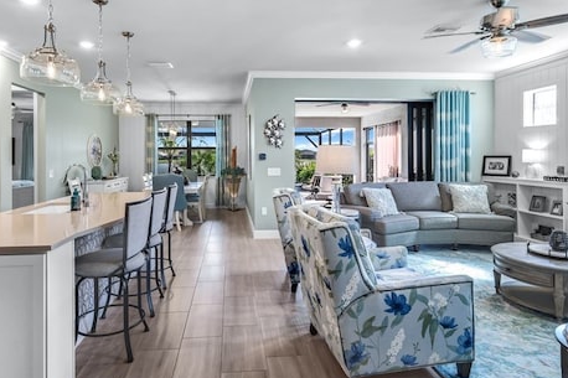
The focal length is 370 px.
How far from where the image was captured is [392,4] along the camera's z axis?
3.29 metres

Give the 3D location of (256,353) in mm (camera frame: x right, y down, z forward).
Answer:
(-198, 1094, 2544)

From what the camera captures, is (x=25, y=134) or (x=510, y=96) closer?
(x=510, y=96)

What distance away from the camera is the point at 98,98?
10.8ft

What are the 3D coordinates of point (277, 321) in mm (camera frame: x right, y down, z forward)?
(-69, 1050, 3037)

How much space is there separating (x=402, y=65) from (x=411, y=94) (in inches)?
30.3

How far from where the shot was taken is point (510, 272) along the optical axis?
3.39m

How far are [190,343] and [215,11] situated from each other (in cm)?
280

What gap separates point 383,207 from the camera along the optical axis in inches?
208

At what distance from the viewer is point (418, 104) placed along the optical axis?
6.61 meters

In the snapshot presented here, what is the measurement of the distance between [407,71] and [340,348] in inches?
199

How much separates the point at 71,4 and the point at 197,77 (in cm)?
319

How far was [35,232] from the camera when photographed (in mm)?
2018

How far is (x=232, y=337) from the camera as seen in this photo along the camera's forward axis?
2.75 metres

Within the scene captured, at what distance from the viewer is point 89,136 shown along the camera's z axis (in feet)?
22.6

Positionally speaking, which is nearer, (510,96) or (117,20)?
(117,20)

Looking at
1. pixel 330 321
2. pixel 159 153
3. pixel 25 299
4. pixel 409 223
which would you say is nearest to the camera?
pixel 25 299

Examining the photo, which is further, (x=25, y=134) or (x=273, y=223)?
(x=25, y=134)

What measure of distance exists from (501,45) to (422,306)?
2611 millimetres

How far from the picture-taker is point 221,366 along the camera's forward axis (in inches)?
93.7

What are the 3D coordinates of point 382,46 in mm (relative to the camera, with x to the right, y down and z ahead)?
(1203, -1774, 4595)

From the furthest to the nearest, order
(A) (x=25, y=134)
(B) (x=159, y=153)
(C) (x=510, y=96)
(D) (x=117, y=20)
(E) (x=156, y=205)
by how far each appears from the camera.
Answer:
(B) (x=159, y=153), (A) (x=25, y=134), (C) (x=510, y=96), (D) (x=117, y=20), (E) (x=156, y=205)

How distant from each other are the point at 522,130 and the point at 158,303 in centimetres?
573
